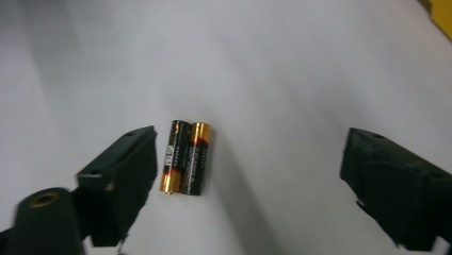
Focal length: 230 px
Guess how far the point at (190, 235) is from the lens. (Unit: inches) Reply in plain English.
Along the camera's viewing axis, the point at (190, 235) is 6.2 in out.

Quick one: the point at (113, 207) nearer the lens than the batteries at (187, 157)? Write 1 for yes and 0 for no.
1

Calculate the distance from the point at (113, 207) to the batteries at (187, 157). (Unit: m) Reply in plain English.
The Euclidean distance from the point at (113, 207) to the batteries at (187, 157) measures 0.092 m.

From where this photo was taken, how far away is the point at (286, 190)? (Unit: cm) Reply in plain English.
The camera sees the point at (286, 190) at a depth of 16.2 cm.

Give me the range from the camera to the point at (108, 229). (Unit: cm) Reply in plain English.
The camera sees the point at (108, 229) at a depth of 6.6 cm.

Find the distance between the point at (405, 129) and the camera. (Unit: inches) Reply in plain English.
The estimated depth of the point at (405, 129) from the camera is 6.7 in.

